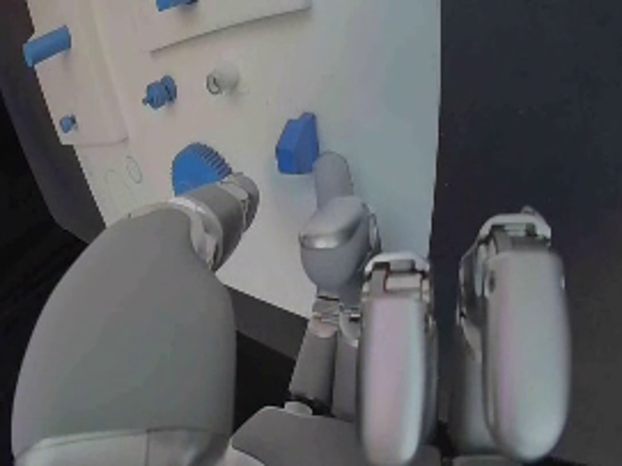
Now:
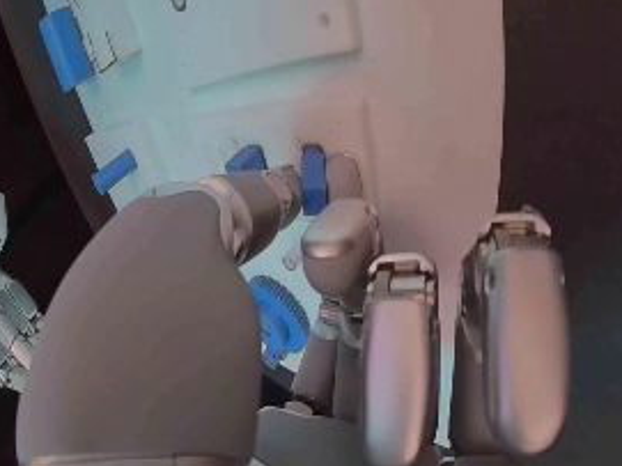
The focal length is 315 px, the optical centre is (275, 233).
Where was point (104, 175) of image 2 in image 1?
[34, 46]
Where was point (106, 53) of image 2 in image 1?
out of view
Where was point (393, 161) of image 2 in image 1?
out of view
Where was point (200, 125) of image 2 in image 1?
out of view
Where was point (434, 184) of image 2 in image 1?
out of view
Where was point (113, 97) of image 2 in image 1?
out of view
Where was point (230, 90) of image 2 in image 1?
out of view
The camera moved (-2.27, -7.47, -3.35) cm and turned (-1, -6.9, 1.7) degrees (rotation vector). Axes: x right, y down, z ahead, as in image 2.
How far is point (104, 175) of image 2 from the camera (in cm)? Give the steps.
Match in image 1: (34, 46)
Lens distortion: too large to triangulate
Estimated depth: about 23.2 cm
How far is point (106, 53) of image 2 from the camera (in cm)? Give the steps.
Match in image 1: out of view, so can't triangulate
Estimated depth: about 18.2 cm
